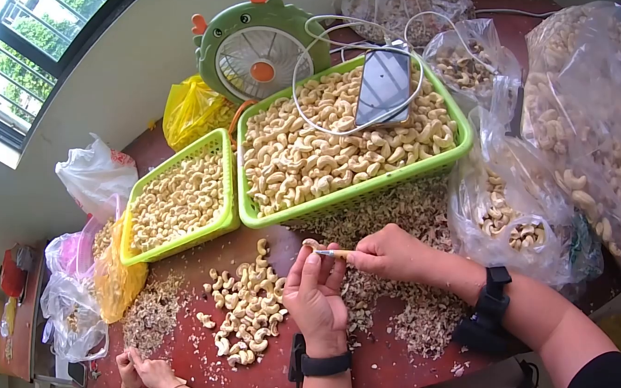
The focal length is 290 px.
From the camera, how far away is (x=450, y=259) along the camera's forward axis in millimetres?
288

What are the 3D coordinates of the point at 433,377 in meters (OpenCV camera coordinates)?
(0.167, 0.223, 0.285)

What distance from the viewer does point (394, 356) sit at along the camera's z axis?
12.52 inches

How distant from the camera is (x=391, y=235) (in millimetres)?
315

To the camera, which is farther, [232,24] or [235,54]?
[235,54]

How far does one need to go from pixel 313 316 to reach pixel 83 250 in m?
0.858

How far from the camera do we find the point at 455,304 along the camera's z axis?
1.032 feet

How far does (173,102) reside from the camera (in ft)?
2.199

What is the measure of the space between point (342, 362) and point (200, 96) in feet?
2.053

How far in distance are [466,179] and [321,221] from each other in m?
0.235

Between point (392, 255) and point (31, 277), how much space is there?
218.3 cm

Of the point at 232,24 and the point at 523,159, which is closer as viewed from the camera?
the point at 523,159

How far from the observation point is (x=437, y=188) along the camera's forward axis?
1.190ft

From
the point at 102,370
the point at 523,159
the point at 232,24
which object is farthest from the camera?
the point at 102,370

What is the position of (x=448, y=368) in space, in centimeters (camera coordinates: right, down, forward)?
(18.4, 21.0, 28.2)

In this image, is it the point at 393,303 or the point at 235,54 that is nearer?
the point at 393,303

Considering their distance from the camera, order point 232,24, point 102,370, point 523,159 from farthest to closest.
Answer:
point 102,370, point 232,24, point 523,159

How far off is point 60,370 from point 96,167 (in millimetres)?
1404

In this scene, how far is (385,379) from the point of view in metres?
0.306

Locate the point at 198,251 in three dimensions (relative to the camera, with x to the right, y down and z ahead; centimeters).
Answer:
(-22.9, 11.6, 54.7)

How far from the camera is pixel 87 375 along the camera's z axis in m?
0.513

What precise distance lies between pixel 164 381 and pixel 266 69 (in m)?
0.588

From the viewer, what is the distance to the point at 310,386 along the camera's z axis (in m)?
0.290
